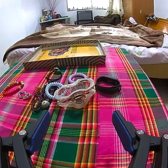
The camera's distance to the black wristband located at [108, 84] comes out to 26.7 centimetres.
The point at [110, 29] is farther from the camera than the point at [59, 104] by 119.6 centimetres.
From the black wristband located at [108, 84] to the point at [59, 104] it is 14.0 centimetres.
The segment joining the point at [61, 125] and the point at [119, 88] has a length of 15.9 centimetres.
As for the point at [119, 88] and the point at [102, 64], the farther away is the point at [102, 64].
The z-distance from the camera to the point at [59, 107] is 21.2 centimetres.
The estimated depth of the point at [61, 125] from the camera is 17.7 centimetres.
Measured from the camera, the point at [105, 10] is 220.5 centimetres away.
